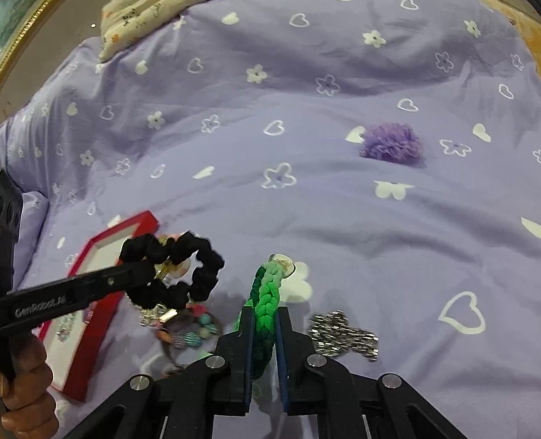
Input: Which is further into the scene, the surface at x=254, y=430 or the surface at x=93, y=103?
Output: surface at x=93, y=103
Input: What's the camera's distance to the surface at x=49, y=257 (centimetres)?
Output: 47.1
Input: How long would a straight line from the surface at x=49, y=257 to the surface at x=254, y=430 be (centimetres)?
Output: 70.1
Input: Which is nearer to us in this shot, the surface at x=370, y=168 or the surface at x=279, y=178?
Output: surface at x=370, y=168
